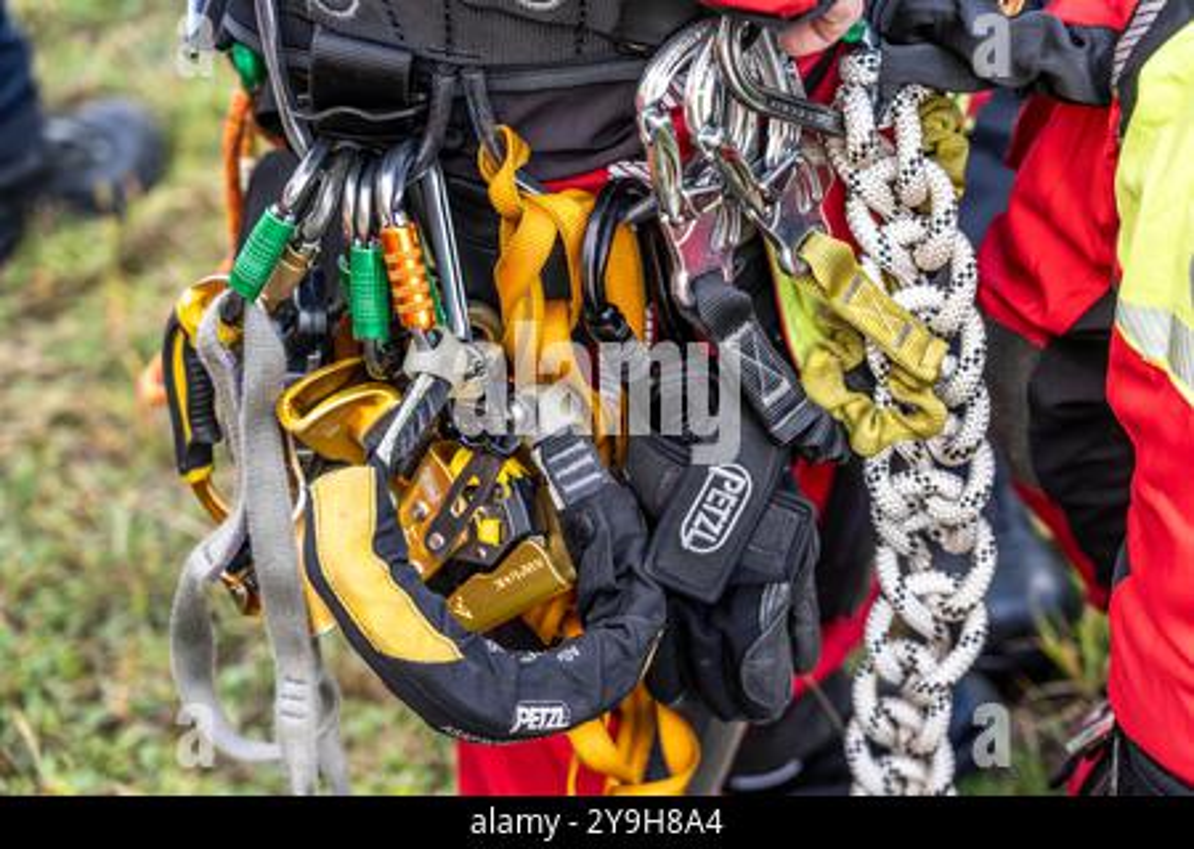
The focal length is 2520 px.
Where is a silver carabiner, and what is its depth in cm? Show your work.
Pixel: (662, 115)
Edge pixels: (662, 216), (677, 33)
Span in pixels = √((677 - 662)² + (216 - 33)²) = 184 px
Physical span ≈ 8.7 cm
Distance from the camera = focal length × physical span / span in pixels = 2520 × 8.7 / 184 = 119.2 cm
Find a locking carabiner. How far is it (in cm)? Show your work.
Pixel: (367, 271)
Edge pixels: (356, 155), (378, 378)
Span in pixels = √((378 - 356)² + (378 - 155)²) = 224 px
Physical span ≈ 11.0 cm
Distance from the camera = focal length × physical span / span in pixels = 2520 × 11.0 / 224 = 123.8 cm
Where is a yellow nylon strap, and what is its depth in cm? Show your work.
Pixel: (558, 362)
Edge pixels: (516, 133), (638, 791)
Span in pixels = √((638 - 516)² + (791 - 133)²) = 669 px
Physical span ≈ 33.2 cm
Distance from the camera = focal length × physical span / span in pixels = 2520 × 33.2 / 669 = 125.1 cm
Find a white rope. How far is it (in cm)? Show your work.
Pixel: (929, 470)
Edge pixels: (871, 51), (924, 794)
Span in pixels = √((924 - 871)² + (794 - 51)²) = 745 px
Physical span ≈ 38.7 cm
Distance from the camera = focal length × physical span / span in pixels = 2520 × 38.7 / 745 = 130.9 cm
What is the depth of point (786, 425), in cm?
125.4
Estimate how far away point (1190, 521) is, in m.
1.146
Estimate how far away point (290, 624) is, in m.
1.302
